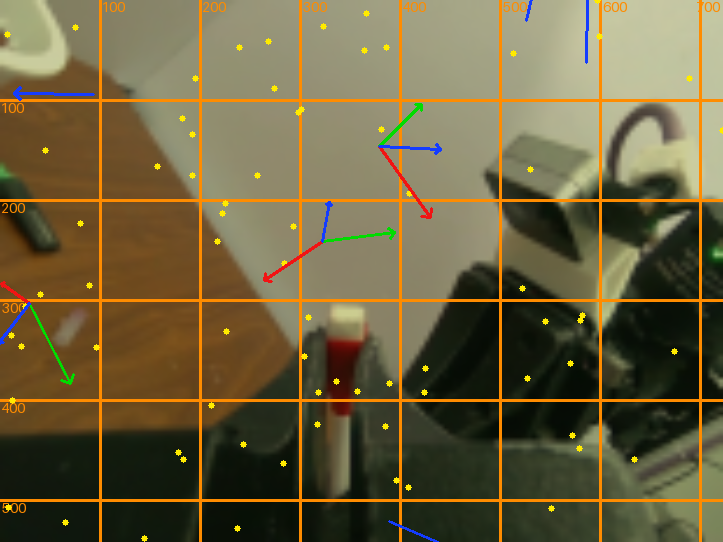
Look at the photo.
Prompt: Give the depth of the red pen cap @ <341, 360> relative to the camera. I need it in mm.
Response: Around 134 millimeters

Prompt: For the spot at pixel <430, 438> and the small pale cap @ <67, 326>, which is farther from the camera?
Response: The small pale cap @ <67, 326>

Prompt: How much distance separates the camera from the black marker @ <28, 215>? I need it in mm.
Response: Around 398 millimeters

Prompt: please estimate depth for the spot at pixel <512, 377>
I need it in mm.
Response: Around 166 millimeters

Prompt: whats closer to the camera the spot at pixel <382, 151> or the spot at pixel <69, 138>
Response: The spot at pixel <69, 138>

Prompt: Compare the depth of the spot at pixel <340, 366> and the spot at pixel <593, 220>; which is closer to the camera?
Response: The spot at pixel <340, 366>

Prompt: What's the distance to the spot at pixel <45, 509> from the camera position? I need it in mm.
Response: Around 31 millimeters

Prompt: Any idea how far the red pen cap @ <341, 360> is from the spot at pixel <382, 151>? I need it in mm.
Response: Around 657 millimeters

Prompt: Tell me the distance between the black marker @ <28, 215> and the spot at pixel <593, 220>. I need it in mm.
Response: Around 461 millimeters

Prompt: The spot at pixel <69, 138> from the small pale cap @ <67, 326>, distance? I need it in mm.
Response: Around 294 millimeters

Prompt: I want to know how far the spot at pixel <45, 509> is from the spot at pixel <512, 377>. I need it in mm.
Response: Around 157 millimeters

